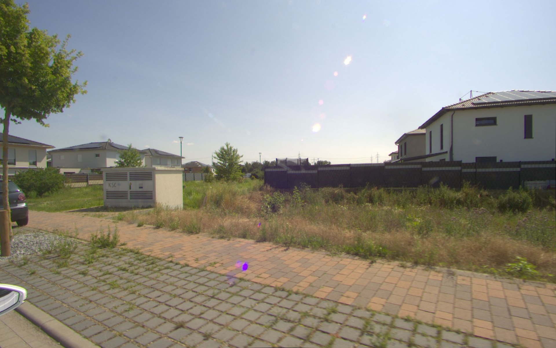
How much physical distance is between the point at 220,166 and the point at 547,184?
27.2m

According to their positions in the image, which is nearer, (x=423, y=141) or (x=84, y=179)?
(x=84, y=179)

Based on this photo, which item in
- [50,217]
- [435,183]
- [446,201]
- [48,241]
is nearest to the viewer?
[48,241]

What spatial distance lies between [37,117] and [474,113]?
26813 millimetres

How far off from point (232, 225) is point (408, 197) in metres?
15.2

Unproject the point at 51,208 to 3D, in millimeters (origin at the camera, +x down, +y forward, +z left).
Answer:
(1228, 12607, 10043)

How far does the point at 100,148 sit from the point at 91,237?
48.5m

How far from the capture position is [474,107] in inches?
867

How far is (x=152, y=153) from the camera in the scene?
62001mm

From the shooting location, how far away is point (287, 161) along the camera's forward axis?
23.8 m

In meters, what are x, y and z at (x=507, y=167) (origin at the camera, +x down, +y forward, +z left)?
(-0.76, 18.99, -15.28)

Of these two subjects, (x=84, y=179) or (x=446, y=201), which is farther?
(x=84, y=179)

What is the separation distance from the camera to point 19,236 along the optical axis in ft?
21.9

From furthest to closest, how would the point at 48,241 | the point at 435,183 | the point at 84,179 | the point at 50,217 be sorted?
the point at 84,179
the point at 435,183
the point at 50,217
the point at 48,241

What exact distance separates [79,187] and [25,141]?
20.7 meters

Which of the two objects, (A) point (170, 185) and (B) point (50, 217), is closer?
(B) point (50, 217)

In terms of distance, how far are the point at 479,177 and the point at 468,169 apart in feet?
2.86

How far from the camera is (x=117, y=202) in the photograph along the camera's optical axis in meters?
12.8

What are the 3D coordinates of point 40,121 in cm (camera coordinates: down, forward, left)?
(-135, 687, 574)

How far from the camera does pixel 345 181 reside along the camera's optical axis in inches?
870

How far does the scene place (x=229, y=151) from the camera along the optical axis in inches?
1253

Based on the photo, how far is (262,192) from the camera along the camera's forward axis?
22.0 metres

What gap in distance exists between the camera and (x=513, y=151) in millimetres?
21914
